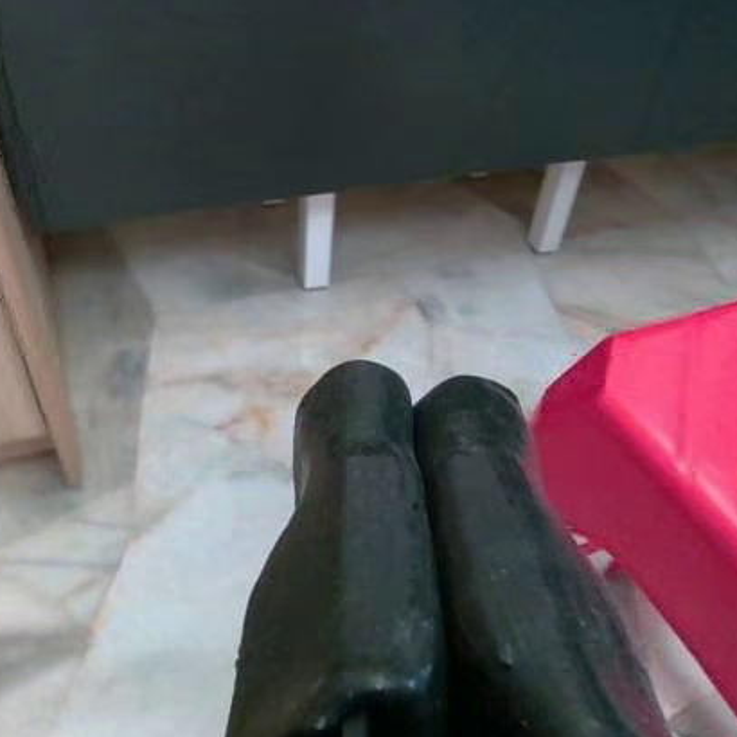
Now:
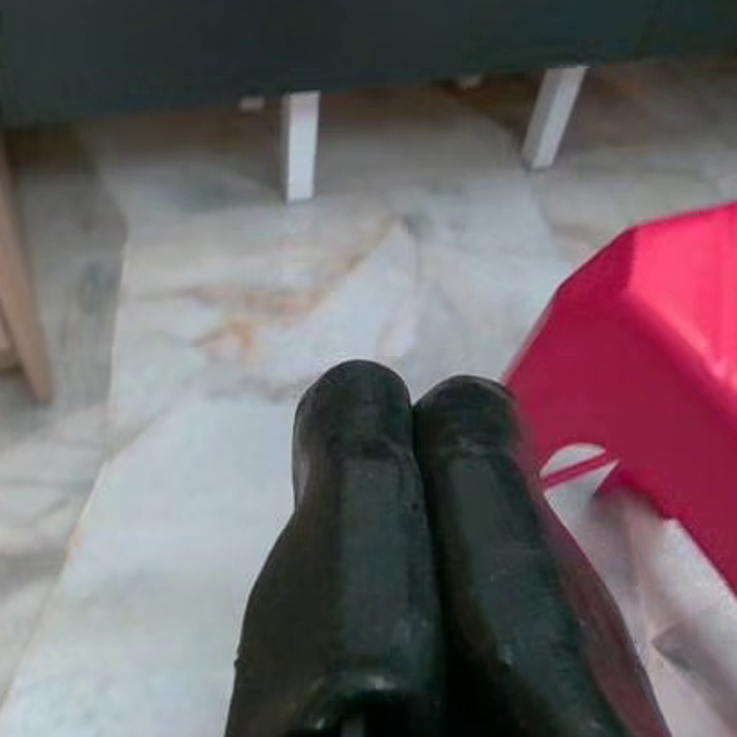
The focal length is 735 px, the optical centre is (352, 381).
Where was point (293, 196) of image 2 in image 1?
[311, 285]
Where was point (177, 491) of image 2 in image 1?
[199, 571]
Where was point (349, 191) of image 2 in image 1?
[364, 278]
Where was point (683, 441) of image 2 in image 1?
[656, 533]
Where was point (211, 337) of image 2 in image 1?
[232, 420]
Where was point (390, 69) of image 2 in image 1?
[400, 170]
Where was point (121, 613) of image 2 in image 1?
[144, 692]
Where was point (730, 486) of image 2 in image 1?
[698, 575]
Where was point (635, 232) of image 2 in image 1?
[611, 341]
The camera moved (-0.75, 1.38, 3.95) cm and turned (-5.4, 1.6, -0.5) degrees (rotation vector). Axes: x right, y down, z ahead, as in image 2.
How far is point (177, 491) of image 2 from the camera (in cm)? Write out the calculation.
In image 1: (199, 571)
Lens distortion: small
Without the rotation = (199, 571) rotated by (5.4, -1.6, 0.5) degrees = (179, 498)
Disparity in y = 498 − 491 = 7 px, too small to triangulate
Depth by eye ≈ 73.2 cm
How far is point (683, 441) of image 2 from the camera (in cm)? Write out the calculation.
In image 1: (656, 533)
Lens distortion: small
Without the rotation = (656, 533) rotated by (5.4, -1.6, 0.5) degrees = (627, 463)
Disparity in x = 627 − 683 = -56 px
Pixels from centre = 627 − 352 = 275 px
Depth = (focal length × move right − pixels from centre × move ahead) / disparity = (735 × (-0.75) − 275 × 3.95) / (-56) = (-551.25 − 1086.25) / (-56) = -1637.5 / (-56) = 29.2 cm
